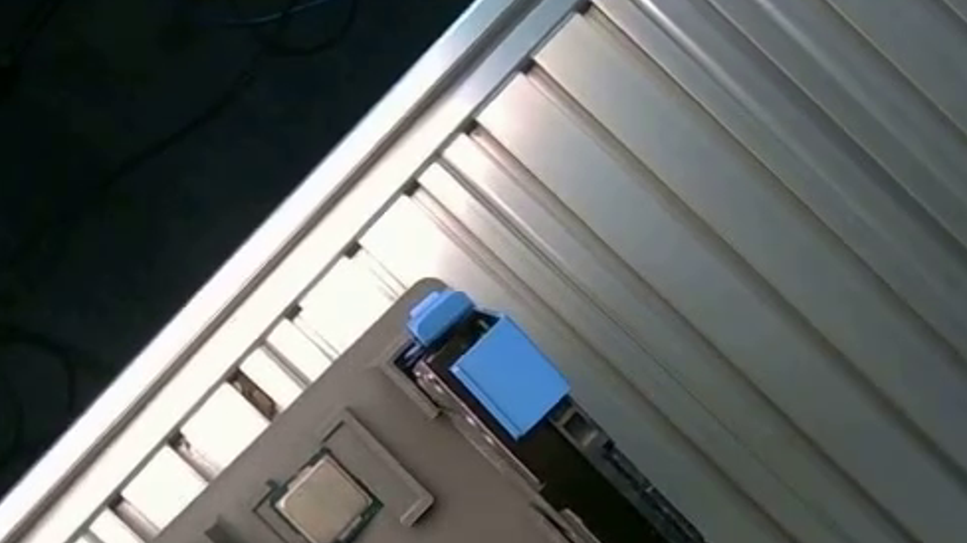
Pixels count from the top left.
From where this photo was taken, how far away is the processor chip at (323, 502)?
Depth: 0.346 metres.
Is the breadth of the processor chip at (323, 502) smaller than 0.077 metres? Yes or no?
yes
